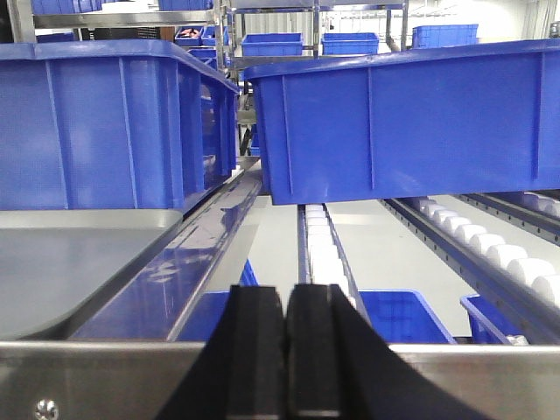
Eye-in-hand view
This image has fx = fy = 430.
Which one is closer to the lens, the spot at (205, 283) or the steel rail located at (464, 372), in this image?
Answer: the steel rail located at (464, 372)
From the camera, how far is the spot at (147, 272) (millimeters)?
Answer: approx. 273 millimeters
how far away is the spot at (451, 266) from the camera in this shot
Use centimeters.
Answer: approx. 43.1 centimeters
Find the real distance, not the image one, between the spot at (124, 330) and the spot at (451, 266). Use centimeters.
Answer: approx. 33.5 centimeters
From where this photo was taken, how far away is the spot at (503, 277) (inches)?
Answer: approx. 12.6 inches
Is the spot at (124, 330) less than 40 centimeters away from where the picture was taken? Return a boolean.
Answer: true
